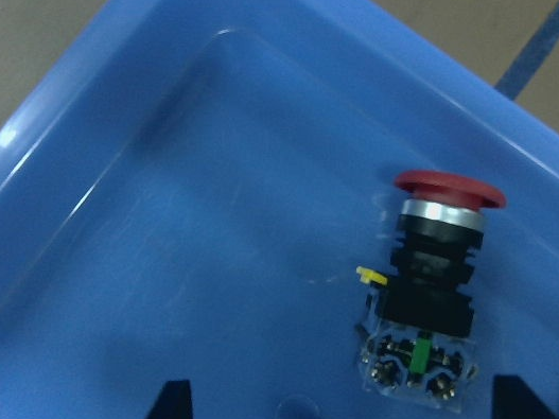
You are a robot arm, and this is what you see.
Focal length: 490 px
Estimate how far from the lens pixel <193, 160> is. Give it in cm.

Around 19.3 cm

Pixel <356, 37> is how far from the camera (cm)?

Around 17.2 cm

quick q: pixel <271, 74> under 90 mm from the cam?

No

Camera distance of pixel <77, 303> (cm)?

Around 18.6 cm

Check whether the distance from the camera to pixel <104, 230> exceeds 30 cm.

No

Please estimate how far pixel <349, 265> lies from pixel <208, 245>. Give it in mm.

Around 55 mm

